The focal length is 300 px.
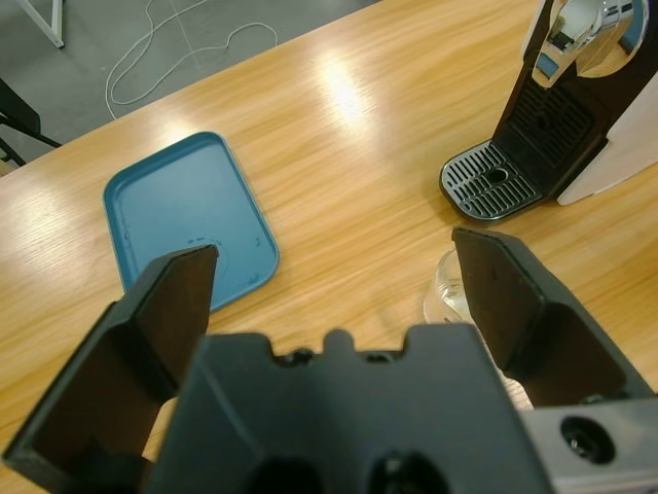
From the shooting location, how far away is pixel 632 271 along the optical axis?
28.4cm

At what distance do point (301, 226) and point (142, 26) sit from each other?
2.372 meters

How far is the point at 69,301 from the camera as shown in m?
0.350

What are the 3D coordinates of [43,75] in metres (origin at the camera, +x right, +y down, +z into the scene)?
(-1.818, -1.189, 1.817)

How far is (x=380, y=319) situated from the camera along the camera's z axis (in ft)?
0.981

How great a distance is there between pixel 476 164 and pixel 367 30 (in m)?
0.292

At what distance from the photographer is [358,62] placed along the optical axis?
42.8 cm

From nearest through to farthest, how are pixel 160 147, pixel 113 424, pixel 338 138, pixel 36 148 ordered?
pixel 113 424
pixel 338 138
pixel 160 147
pixel 36 148

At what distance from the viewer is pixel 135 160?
415 mm

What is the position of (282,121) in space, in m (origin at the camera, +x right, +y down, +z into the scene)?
(-0.072, -0.193, 0.408)

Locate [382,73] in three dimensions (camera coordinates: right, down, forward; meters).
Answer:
(0.064, -0.263, 0.415)

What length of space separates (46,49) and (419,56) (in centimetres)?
277.8

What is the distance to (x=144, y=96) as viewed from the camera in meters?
1.601

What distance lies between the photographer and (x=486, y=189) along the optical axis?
30.6cm

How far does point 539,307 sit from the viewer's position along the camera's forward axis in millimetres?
73

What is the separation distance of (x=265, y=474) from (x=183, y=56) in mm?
2181

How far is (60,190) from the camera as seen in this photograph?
0.411 m

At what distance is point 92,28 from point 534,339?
115.91 inches

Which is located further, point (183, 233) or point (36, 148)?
point (36, 148)

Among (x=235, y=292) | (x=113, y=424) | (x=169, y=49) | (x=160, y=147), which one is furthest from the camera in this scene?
(x=169, y=49)

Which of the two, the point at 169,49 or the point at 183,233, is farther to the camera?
the point at 169,49

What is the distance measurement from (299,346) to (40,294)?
0.325 metres

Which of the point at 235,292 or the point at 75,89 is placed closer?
the point at 235,292
